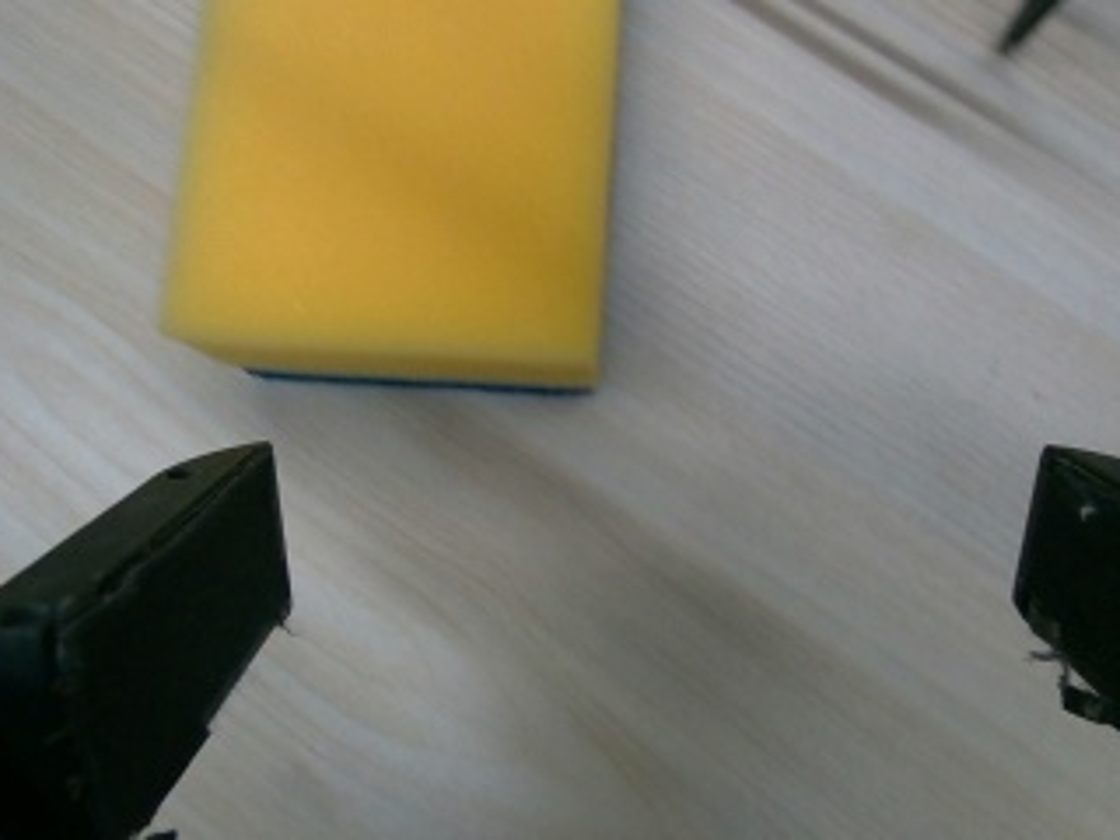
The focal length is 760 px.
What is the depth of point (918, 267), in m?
0.15
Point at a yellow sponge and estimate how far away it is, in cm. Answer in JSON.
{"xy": [390, 236], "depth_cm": 11.5}
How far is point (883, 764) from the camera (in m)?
0.14
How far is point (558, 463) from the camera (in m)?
0.15
